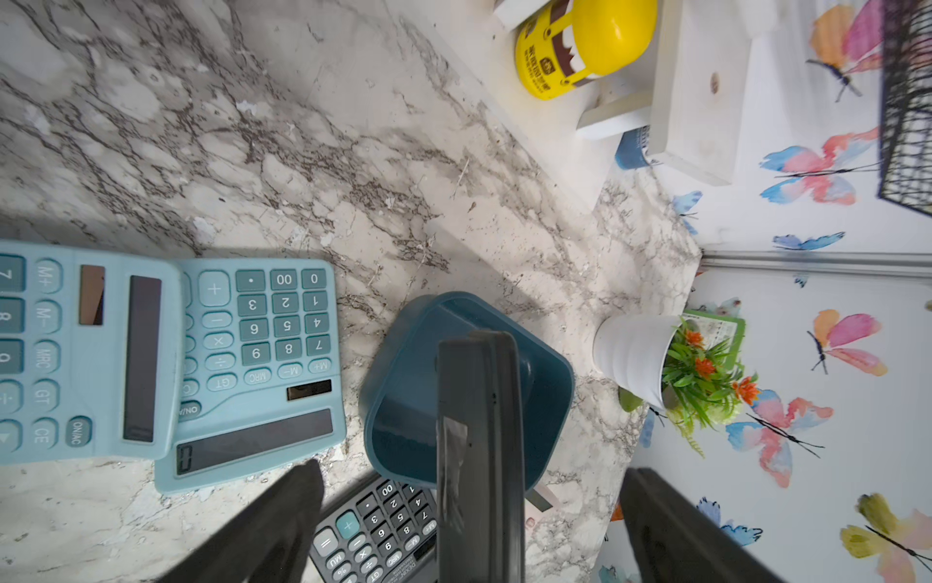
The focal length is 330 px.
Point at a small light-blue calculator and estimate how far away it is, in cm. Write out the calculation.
Location: (92, 308)
Edges: (91, 250), (91, 455)
Size in pixels = 455 - 250 = 205 px
Real size ≈ 11.8 cm
Depth = focal length * real size / size in pixels = 330 * 11.8 / 205 = 19.0 cm
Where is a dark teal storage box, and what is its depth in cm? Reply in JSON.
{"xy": [399, 385], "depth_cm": 33.7}
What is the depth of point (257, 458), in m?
0.239
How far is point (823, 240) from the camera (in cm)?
56.0
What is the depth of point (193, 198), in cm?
22.9
